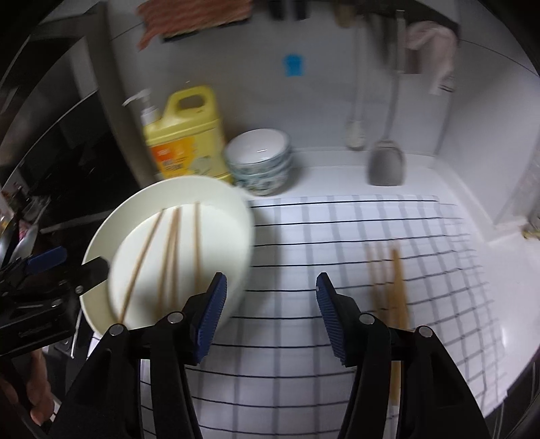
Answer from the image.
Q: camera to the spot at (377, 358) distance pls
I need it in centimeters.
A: 5.3 cm.
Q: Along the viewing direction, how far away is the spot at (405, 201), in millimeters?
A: 336 mm.
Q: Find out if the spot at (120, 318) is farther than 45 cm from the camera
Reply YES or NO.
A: NO.
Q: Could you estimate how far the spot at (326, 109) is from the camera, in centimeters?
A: 36.3 cm.
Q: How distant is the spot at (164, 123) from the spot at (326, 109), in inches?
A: 12.2 in.
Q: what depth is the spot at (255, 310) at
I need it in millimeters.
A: 259 mm.
